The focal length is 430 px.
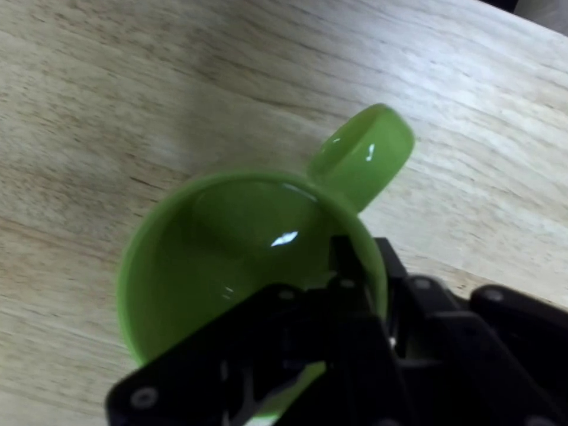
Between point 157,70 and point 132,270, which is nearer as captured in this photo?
point 132,270

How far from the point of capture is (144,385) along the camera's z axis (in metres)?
0.09

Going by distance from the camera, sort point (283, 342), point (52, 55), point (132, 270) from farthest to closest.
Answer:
point (52, 55), point (132, 270), point (283, 342)

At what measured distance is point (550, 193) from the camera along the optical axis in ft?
0.82

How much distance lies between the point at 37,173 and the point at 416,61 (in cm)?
21.6

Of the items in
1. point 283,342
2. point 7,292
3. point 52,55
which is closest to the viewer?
point 283,342

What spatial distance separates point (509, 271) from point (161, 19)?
0.24m

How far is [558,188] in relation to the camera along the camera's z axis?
0.25m

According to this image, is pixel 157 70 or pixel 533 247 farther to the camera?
pixel 533 247

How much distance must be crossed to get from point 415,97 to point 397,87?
0.037ft

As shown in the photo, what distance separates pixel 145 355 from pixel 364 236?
8.4 centimetres

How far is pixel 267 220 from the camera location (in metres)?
0.20

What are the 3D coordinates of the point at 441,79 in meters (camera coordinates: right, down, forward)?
(0.085, -0.073, 0.236)

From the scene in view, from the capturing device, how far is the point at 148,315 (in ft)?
0.53

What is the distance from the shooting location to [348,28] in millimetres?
230

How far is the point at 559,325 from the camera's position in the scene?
0.350 feet

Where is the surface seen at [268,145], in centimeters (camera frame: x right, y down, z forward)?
(-0.9, -3.7, 24.0)

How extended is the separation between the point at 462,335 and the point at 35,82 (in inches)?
9.40

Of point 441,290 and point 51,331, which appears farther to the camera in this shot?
point 51,331

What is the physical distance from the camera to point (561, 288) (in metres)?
0.26

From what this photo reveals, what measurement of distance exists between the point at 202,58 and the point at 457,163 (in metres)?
0.15

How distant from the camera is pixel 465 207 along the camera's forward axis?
0.25m

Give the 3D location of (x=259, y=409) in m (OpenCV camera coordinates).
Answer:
(-0.006, 0.050, 0.111)
